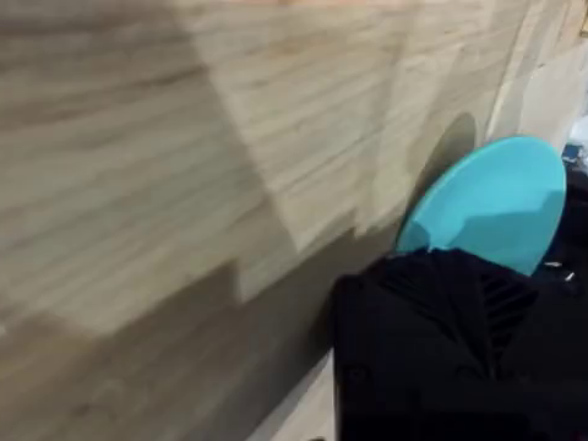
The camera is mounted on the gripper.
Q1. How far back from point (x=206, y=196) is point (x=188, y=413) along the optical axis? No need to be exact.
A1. around 2 centimeters

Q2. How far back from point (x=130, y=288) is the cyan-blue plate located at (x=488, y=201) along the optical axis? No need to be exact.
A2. around 11 centimeters

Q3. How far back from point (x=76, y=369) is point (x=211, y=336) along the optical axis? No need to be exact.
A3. around 3 centimeters

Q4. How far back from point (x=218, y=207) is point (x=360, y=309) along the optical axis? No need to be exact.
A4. around 6 centimeters

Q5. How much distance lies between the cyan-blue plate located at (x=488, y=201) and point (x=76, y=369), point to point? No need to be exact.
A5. around 17 centimeters

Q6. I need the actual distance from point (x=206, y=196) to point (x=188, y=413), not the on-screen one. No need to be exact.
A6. around 6 centimeters

